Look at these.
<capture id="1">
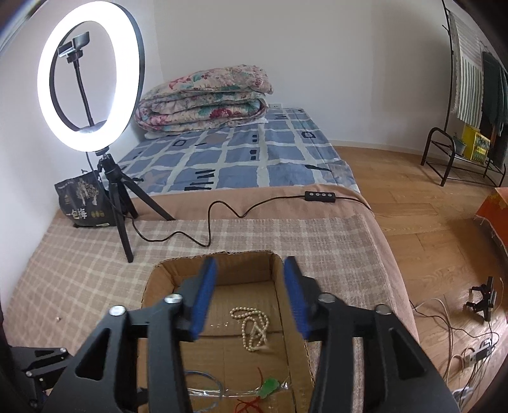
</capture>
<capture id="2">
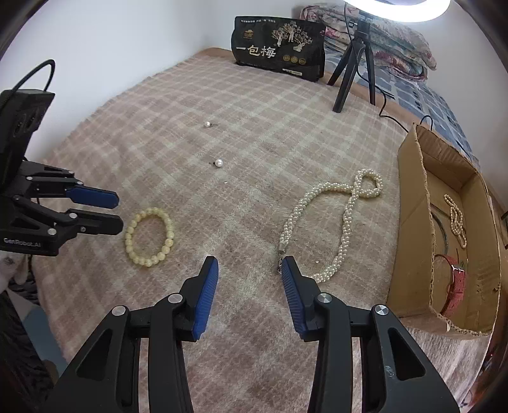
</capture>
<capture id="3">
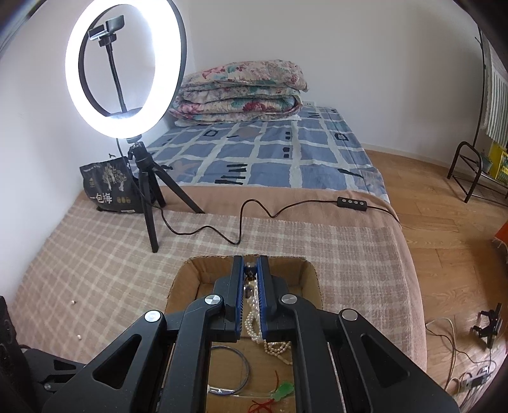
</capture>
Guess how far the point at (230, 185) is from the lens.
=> 51.0 cm
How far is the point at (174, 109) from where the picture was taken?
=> 91.6 cm
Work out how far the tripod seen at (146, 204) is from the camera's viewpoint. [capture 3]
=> 32.3 cm
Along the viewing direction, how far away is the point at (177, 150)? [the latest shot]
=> 74.2 cm
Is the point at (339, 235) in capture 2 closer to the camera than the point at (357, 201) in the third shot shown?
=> yes
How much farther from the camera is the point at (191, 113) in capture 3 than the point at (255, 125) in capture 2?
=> 67.1 cm
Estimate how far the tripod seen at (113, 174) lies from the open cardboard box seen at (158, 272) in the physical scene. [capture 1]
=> 19.7 cm
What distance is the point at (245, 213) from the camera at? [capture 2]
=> 18.4 cm
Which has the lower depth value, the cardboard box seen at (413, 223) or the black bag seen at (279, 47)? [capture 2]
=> the cardboard box
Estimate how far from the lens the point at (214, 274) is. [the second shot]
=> 10.6 cm
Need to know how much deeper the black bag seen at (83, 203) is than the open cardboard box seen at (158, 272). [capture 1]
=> 13.2 cm
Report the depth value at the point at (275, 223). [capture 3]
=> 36.9 cm
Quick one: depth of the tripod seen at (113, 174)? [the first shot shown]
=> 28.2 cm
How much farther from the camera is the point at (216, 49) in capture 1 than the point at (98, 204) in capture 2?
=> 86.0 cm
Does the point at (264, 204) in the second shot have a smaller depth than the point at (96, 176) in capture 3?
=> yes
